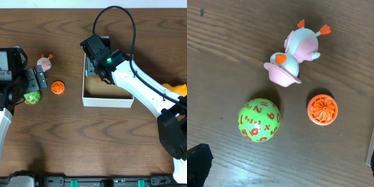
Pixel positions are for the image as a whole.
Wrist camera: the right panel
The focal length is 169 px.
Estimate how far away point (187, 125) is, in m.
0.284
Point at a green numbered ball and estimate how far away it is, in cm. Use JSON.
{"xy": [259, 120], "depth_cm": 23.1}
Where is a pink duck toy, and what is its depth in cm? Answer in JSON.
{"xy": [292, 57], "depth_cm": 26.6}
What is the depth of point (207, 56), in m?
0.299
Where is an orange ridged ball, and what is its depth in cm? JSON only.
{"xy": [322, 108], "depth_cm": 27.9}
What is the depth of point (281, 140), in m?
0.295
